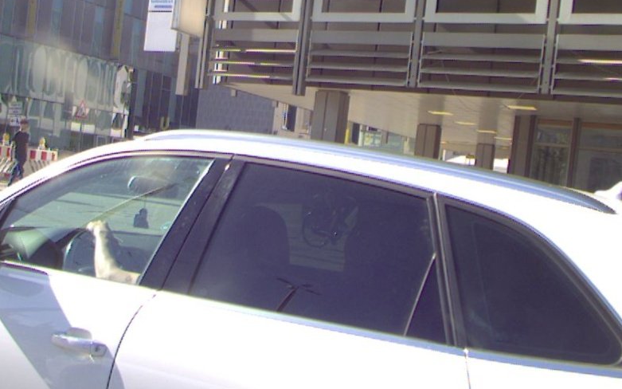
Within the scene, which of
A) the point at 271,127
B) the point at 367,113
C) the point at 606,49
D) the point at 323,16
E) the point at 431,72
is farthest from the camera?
the point at 271,127

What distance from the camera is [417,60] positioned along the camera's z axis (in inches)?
616

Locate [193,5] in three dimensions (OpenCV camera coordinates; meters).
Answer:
(-2.60, -3.97, 16.98)

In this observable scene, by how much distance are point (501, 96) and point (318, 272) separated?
14.1 meters

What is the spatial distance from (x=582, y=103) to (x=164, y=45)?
10.5 m

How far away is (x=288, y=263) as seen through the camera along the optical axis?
246 cm

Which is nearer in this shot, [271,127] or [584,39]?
[584,39]

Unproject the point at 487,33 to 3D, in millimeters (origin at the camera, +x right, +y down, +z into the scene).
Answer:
(3464, -3053, 15838)

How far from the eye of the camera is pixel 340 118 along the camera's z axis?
18.1m

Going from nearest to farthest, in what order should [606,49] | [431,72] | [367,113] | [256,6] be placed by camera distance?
[606,49] → [431,72] → [256,6] → [367,113]

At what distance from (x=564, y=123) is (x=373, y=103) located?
14.7 ft

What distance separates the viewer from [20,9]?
6200cm

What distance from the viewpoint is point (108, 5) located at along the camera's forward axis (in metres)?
70.3

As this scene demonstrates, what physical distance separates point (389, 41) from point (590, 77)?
152 inches

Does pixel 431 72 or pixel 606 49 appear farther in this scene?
pixel 431 72

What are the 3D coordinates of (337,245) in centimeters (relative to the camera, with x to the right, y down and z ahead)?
(7, 14, 227)

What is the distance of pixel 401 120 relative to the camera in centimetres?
2471

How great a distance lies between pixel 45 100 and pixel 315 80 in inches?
2138

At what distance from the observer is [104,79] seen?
233ft

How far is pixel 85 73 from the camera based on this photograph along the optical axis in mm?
68818

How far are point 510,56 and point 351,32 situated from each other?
350 centimetres

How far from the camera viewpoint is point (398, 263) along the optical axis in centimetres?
314

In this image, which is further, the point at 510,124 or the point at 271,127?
the point at 271,127
